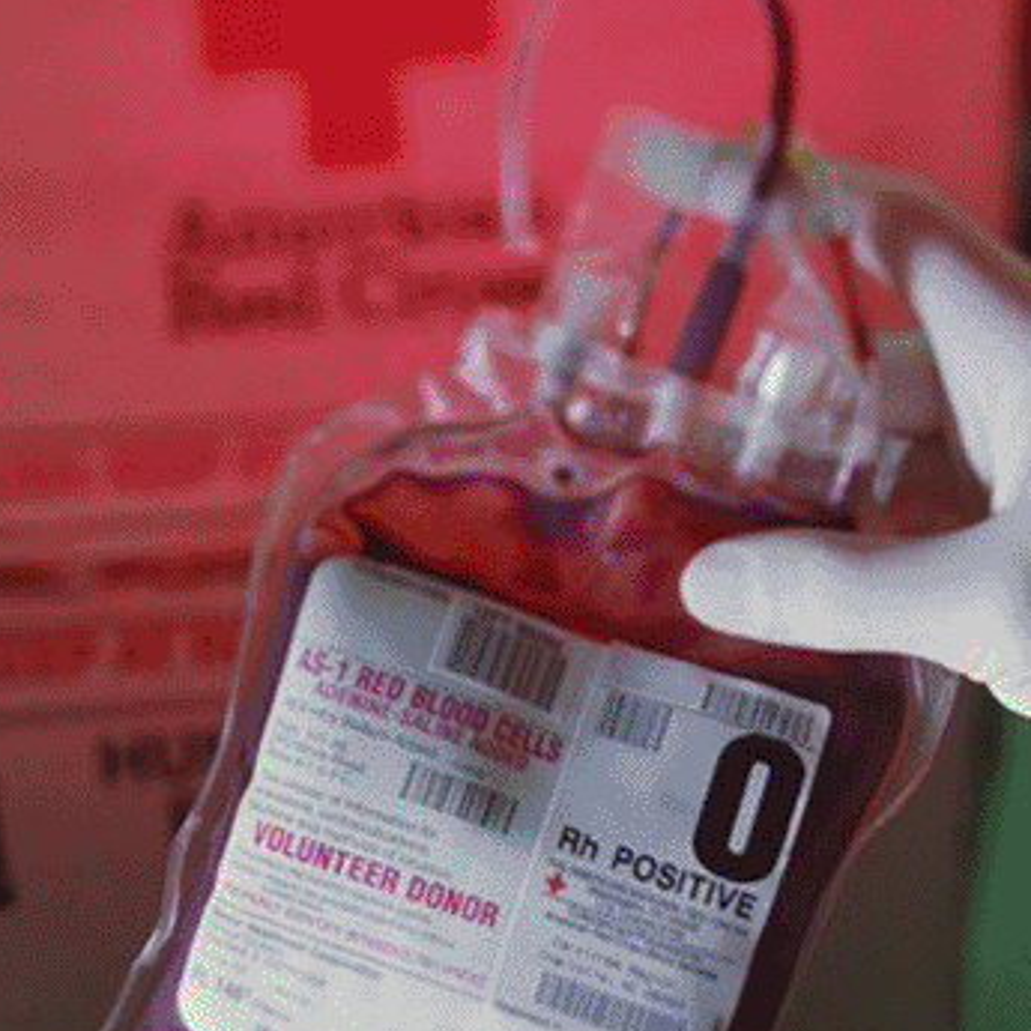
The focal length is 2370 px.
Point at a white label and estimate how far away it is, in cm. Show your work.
Position in the image: (497, 877)
Edges: (258, 757), (736, 996)
Apparent size = √((736 − 258)² + (996 − 757)²) = 534 px
Physical size ≈ 9.9 cm
Depth = focal length × physical size ÷ apparent size = 2370 × 9.9 ÷ 534 = 43.9 cm
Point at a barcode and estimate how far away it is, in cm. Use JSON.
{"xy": [611, 1011], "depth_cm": 44.0}
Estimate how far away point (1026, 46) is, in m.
0.521
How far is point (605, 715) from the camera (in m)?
0.436
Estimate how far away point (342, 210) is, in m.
0.522
